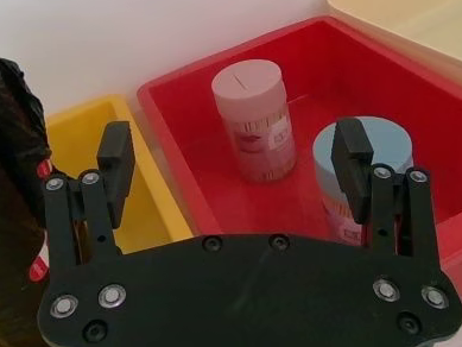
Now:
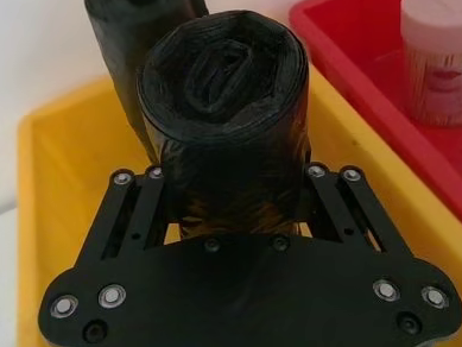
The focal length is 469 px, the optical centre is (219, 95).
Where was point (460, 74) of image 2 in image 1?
[259, 137]
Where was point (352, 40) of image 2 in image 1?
[199, 114]
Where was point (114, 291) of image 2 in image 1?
on the gripper
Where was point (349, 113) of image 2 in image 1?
[152, 169]
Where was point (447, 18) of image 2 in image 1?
[240, 92]
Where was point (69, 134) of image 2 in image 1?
out of view
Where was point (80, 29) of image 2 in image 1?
out of view
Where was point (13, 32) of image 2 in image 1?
out of view
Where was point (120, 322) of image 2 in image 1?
on the gripper
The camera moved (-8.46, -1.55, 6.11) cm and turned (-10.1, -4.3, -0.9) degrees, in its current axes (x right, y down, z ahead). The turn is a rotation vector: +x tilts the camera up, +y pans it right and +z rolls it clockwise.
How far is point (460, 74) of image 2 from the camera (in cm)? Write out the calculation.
Match in image 1: (259, 137)
Lens distortion: small
Without the rotation = (259, 137) rotated by (10.1, 4.3, 0.9) degrees = (295, 55)
Shift in x = 295 - 460 = -165 px
Pixels from centre = 295 - 219 = 76 px
Depth = (focal length · move right - pixels from centre · move ahead) / shift = (469 · (-8.46) - 76 · 6.11) / (-165) = (-3967.74 - 464.36) / (-165) = -4432.1 / (-165) = 26.9 cm
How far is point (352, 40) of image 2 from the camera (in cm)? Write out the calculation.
Match in image 1: (199, 114)
Lens distortion: small
Without the rotation = (199, 114) rotated by (10.1, 4.3, 0.9) degrees = (235, 31)
Shift in x = 235 - 352 = -117 px
Pixels from centre = 235 - 219 = 16 px
Depth = (focal length · move right - pixels from centre · move ahead) / shift = (469 · (-8.46) - 16 · 6.11) / (-117) = (-3967.74 - 97.76) / (-117) = -4065.5 / (-117) = 34.7 cm
